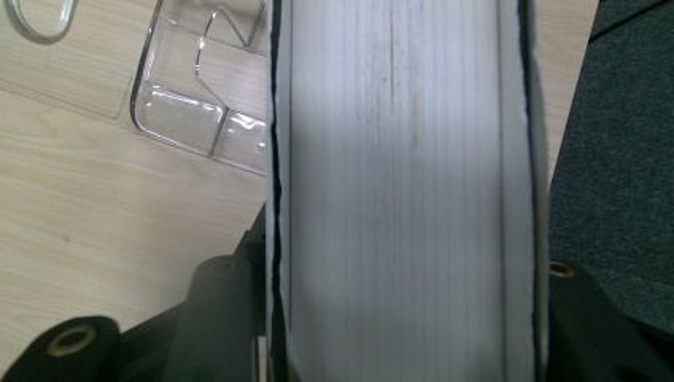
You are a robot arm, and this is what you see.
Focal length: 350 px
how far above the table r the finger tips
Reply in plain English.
To bring its tips level with the table, the hand must descend 7.3 inches.
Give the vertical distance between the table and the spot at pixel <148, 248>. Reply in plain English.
Relative to the table, the height of the spot at pixel <148, 248> is 0.0 inches.
